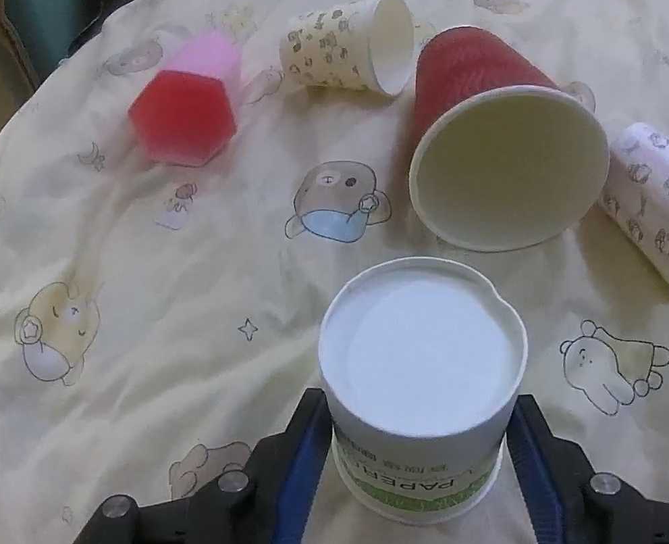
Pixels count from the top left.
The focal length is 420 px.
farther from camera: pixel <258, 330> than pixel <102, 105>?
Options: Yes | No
No
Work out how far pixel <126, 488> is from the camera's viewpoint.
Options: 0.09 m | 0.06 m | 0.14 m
0.14 m
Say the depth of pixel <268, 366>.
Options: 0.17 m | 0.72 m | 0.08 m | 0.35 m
0.17 m
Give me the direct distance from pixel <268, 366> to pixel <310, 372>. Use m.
0.02 m
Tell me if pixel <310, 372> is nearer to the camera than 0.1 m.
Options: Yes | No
No
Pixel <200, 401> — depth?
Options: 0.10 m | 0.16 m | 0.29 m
0.16 m
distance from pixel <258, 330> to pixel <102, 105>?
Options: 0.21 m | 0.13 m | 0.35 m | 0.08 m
0.21 m
